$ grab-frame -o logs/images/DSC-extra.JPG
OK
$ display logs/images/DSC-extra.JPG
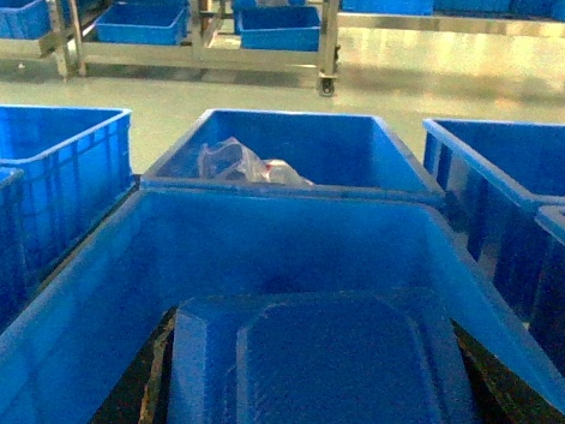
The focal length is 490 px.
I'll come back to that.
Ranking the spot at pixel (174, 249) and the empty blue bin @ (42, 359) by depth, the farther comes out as the spot at pixel (174, 249).
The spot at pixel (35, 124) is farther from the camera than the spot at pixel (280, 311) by 91 centimetres.
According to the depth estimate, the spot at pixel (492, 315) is 33 centimetres from the camera.
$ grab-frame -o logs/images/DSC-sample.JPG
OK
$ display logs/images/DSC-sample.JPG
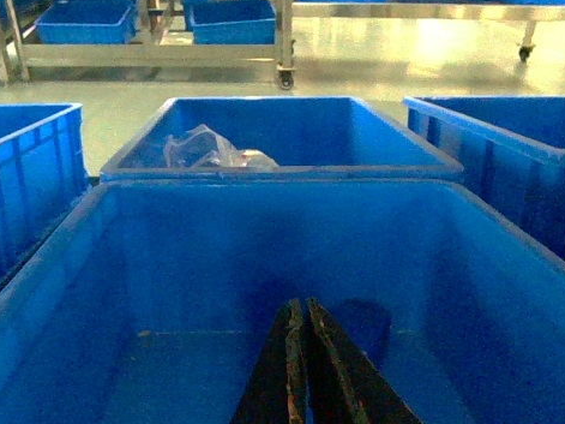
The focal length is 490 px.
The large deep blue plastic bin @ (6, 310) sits 23 centimetres from the camera.
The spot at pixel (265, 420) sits 7 centimetres from the camera.
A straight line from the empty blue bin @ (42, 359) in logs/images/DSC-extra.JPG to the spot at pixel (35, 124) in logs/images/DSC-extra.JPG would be 83 centimetres long.
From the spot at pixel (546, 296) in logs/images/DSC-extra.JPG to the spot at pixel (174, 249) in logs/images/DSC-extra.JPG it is 40 centimetres.
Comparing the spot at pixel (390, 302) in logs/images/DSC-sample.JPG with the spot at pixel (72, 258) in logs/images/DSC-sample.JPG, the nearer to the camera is the spot at pixel (72, 258) in logs/images/DSC-sample.JPG.
